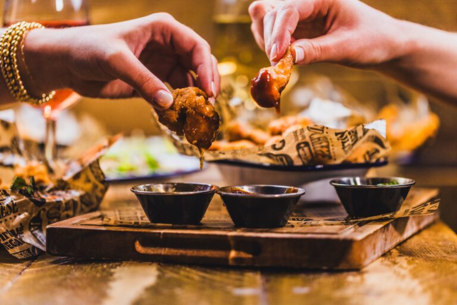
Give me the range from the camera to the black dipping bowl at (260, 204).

Roughly 579 mm.

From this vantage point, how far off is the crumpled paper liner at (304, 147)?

Roughly 700 mm from the viewpoint.

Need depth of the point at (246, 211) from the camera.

585 mm.

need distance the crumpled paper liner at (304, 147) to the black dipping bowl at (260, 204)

137 mm

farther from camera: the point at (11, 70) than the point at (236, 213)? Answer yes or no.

Yes.

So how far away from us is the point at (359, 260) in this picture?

Depth: 550 mm.

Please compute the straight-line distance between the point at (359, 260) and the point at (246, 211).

96 mm or so.

